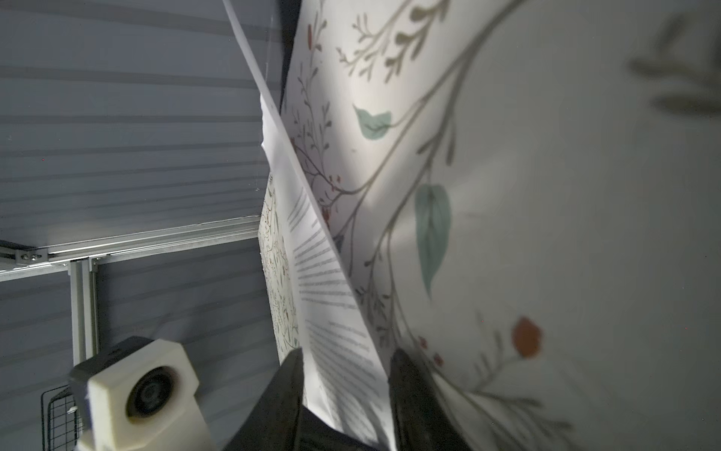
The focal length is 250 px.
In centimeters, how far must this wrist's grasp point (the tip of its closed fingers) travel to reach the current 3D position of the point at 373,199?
5.9

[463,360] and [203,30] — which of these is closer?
[463,360]

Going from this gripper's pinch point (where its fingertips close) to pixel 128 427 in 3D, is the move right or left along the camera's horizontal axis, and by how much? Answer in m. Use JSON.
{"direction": "left", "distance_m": 0.092}

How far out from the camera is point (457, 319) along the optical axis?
6.8cm

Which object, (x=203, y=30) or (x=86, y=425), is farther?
(x=203, y=30)

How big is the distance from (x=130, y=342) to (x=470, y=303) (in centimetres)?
16.4

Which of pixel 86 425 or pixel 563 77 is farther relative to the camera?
pixel 86 425

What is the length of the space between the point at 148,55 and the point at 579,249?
0.281 meters

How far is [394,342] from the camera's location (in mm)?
102

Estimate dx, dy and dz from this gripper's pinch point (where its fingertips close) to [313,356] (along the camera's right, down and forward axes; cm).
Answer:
(-2.9, 5.8, 12.2)

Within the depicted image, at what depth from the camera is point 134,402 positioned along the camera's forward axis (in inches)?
4.38

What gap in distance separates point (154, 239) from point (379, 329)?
66.9cm

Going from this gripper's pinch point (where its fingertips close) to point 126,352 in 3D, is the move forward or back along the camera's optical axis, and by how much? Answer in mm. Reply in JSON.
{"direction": "forward", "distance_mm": 29}

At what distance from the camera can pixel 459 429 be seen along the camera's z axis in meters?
0.074

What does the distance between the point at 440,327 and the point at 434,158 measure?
0.046m

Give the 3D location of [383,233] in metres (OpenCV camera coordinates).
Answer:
(0.013, 0.005, 0.097)

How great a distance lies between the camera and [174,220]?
1.826 ft

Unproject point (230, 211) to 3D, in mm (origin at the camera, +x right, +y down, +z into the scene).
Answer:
(-277, -18, 594)

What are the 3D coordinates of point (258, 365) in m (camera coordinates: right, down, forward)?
(-0.223, 0.342, 0.635)

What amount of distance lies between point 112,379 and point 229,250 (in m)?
0.604

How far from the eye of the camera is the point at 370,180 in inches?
3.93

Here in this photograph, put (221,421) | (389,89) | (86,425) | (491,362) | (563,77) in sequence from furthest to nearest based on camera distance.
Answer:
(221,421), (86,425), (389,89), (491,362), (563,77)

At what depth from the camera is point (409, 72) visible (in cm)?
7.2

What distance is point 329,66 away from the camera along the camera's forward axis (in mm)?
119

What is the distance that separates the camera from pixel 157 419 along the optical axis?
0.116m

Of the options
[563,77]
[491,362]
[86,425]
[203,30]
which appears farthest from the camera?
[203,30]

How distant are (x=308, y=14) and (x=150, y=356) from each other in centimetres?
17.6
